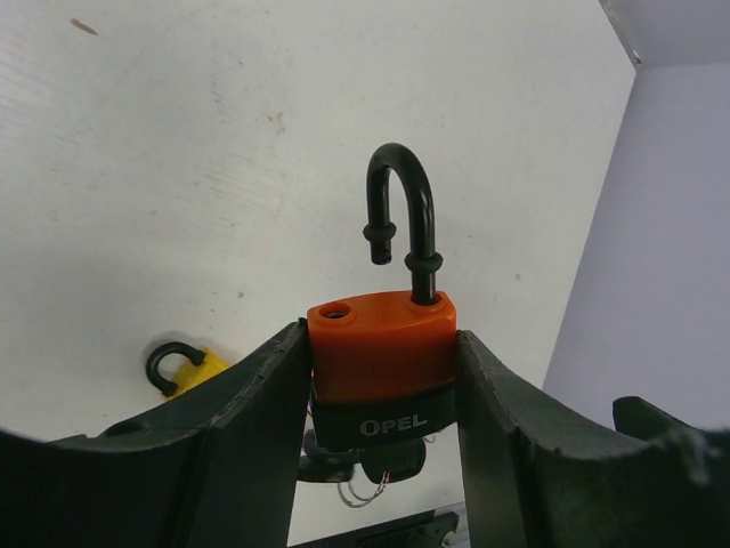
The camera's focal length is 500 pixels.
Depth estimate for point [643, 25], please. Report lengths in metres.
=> 0.707 m
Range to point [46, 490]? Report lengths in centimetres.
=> 4.5 cm
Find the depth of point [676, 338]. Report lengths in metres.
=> 0.698 m
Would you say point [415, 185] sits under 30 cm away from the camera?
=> yes
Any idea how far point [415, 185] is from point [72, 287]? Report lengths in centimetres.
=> 24.9 cm
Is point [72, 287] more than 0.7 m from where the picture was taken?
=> no
